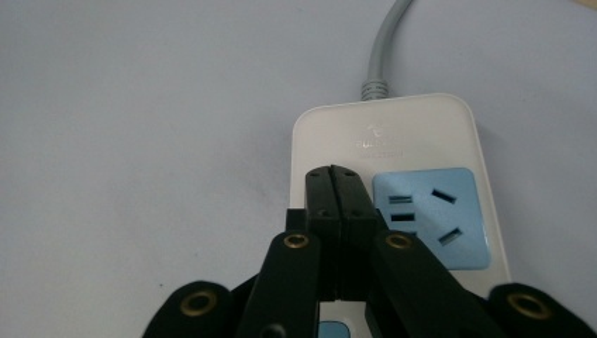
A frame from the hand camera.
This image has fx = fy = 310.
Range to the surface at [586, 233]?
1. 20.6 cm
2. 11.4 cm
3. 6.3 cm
2
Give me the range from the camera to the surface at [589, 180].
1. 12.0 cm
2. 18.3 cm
1
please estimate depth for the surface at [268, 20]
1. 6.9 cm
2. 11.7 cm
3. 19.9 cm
3
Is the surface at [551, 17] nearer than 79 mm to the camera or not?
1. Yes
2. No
2
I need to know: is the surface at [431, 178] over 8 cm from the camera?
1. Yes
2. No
1
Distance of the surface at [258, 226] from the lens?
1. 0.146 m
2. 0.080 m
1
